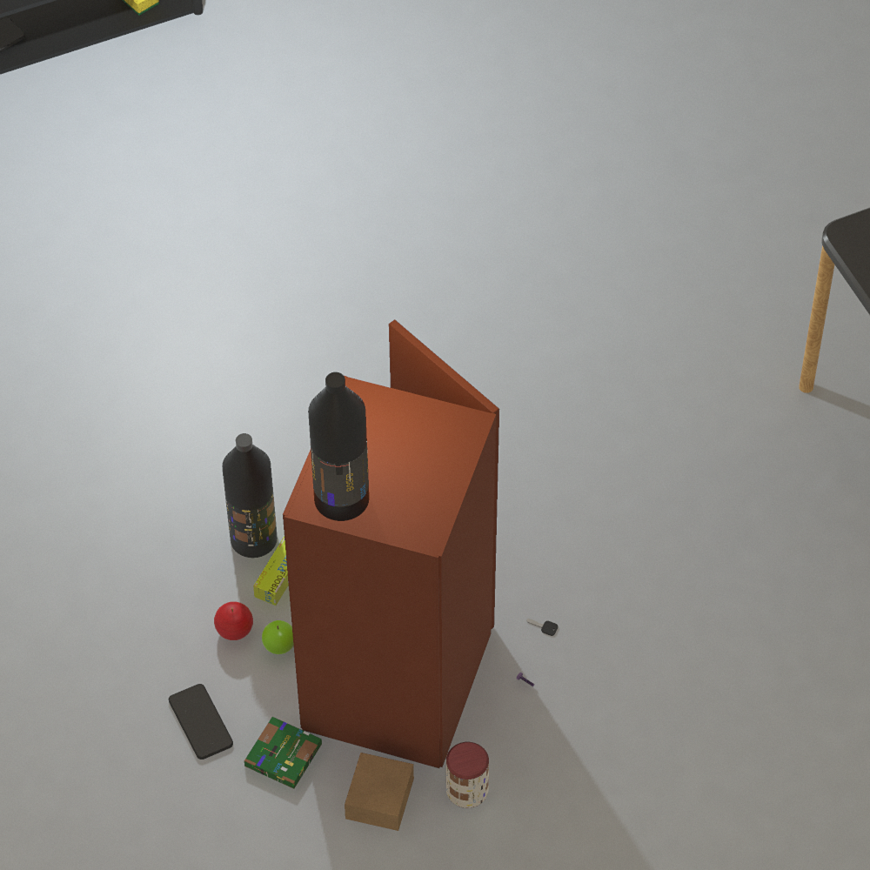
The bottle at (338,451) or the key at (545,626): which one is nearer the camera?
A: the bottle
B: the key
A
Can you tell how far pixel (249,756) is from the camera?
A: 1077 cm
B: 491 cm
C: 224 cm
B
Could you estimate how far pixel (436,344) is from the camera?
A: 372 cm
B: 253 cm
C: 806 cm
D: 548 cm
D
